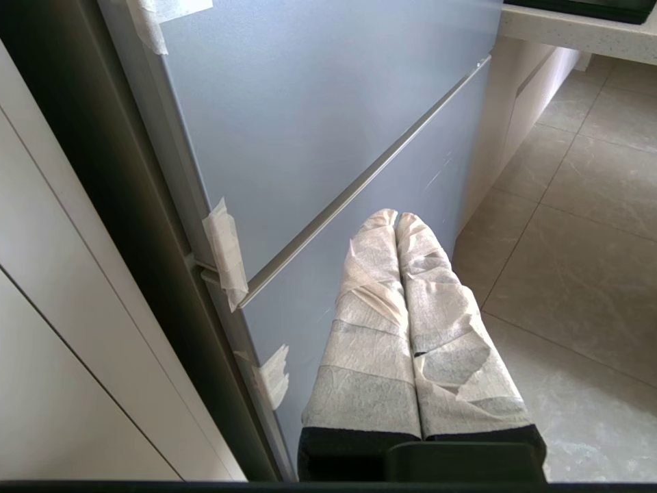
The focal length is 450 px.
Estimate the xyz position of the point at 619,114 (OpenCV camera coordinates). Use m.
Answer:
(1.312, -0.599, 1.929)

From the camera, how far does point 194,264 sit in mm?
342

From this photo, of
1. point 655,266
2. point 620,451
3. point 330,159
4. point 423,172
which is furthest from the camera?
point 655,266

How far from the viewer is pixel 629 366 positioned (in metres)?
1.12

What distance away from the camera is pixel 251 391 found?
1.572ft

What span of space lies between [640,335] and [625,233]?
43.6 centimetres

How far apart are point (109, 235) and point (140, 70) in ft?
0.43

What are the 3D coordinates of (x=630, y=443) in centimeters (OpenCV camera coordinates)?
(69.9, 45.6, 97.4)

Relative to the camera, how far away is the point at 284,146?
1.106 ft

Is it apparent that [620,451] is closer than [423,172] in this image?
No

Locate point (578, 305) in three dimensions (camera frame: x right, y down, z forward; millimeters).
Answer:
(744, 176, 1275)

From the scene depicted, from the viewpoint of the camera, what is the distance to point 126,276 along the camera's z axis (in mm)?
344

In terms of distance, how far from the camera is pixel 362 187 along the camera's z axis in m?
0.48

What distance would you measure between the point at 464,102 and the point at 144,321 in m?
0.54

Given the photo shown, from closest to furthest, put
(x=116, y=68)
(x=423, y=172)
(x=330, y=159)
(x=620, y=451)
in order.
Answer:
(x=116, y=68) → (x=330, y=159) → (x=423, y=172) → (x=620, y=451)

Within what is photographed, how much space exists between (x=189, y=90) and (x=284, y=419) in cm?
41.3

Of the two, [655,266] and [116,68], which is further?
[655,266]

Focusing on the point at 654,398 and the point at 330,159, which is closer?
the point at 330,159

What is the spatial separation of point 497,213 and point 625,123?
0.88 meters

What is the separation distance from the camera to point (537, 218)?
1535mm

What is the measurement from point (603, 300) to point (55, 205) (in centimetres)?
142.3

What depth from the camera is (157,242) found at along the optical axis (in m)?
0.33

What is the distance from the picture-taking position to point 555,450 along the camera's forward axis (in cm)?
99.2
